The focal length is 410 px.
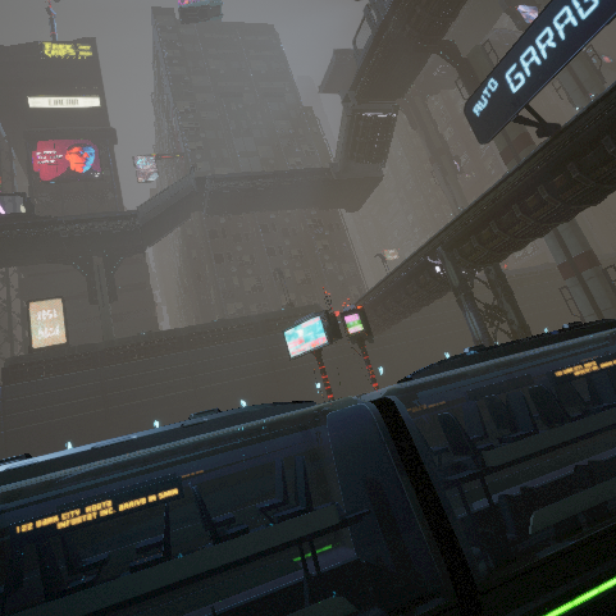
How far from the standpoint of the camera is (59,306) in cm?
3741

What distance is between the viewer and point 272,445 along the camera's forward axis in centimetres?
2922

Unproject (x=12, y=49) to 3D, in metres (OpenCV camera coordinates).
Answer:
(-35.21, -30.76, 45.25)

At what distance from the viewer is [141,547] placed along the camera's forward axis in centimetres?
596

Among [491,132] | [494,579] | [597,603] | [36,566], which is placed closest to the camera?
[494,579]

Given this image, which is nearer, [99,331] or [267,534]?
[267,534]

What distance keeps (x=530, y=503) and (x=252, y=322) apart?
25507 mm

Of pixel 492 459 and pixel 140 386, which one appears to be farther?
pixel 140 386

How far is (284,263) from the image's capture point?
151 feet

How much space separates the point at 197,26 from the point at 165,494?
68.3 meters

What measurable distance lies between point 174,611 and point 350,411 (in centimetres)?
422

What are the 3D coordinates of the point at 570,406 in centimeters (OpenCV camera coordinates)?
(581, 220, 978)

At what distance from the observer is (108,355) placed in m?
28.2

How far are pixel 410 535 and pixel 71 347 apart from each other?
28493mm

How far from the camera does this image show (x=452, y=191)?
49.5 m

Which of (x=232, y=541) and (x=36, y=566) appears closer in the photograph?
(x=232, y=541)

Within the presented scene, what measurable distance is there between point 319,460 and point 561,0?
1576 centimetres

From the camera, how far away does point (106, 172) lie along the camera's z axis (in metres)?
45.2

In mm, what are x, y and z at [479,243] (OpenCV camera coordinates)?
(8166, -3100, 20568)

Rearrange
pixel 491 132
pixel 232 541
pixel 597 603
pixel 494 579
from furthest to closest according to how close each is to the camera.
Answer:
pixel 491 132, pixel 597 603, pixel 494 579, pixel 232 541

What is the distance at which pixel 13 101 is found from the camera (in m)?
43.0

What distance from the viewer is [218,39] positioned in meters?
56.9

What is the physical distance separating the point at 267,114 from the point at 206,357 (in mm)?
37934
